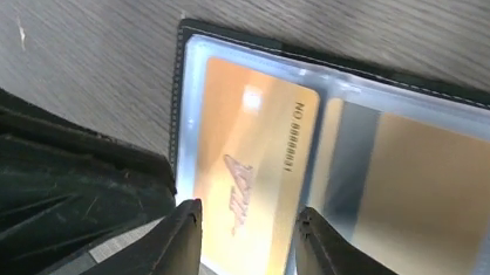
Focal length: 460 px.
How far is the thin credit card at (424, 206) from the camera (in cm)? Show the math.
Real size ≈ 5.5 cm
Opposite edges: (313, 173), (489, 225)
Apparent size = √((489 − 313)² + (225 − 173)²) = 184 px
Distance = focal length × real size ÷ apparent size = 460 × 5.5 ÷ 184 = 13.8 cm
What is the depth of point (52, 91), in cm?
29.1
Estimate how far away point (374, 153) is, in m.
0.140
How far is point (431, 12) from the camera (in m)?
0.128
